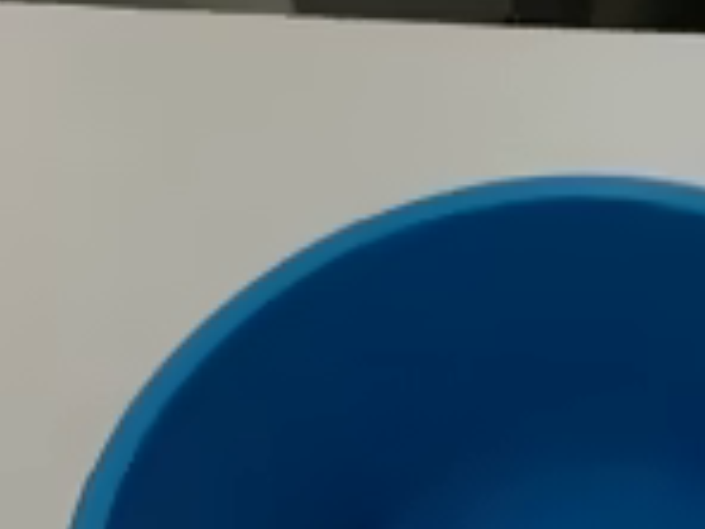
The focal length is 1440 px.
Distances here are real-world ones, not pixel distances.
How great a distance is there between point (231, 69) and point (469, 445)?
207 millimetres

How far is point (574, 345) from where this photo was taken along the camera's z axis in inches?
12.33

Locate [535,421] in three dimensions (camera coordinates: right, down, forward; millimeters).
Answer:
(42, 36, 330)

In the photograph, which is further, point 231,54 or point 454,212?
point 231,54

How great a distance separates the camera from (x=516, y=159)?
1.449 ft

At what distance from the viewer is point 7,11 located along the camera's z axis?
0.543 m

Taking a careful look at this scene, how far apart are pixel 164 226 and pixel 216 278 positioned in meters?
0.030

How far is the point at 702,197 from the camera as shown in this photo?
0.919ft

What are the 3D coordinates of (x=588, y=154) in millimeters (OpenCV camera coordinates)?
(71, -34, 436)

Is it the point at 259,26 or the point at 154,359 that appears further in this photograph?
the point at 259,26

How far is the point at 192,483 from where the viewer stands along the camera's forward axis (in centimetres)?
28.4

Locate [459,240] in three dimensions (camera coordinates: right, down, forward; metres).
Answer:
(0.022, -0.005, 0.296)

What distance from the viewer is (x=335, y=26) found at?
1.641ft

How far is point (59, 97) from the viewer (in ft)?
1.657

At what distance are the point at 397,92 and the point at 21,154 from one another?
12.4 cm

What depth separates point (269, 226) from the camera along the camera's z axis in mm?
445

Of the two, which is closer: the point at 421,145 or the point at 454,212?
the point at 454,212

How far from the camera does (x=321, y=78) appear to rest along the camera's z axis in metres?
0.484

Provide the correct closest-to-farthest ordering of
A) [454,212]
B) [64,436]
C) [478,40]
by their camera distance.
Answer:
[454,212], [64,436], [478,40]

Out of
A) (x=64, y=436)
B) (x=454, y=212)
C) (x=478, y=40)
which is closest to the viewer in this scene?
(x=454, y=212)

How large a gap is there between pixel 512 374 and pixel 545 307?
0.069ft

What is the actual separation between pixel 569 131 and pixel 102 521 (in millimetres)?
234

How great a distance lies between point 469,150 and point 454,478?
0.460ft
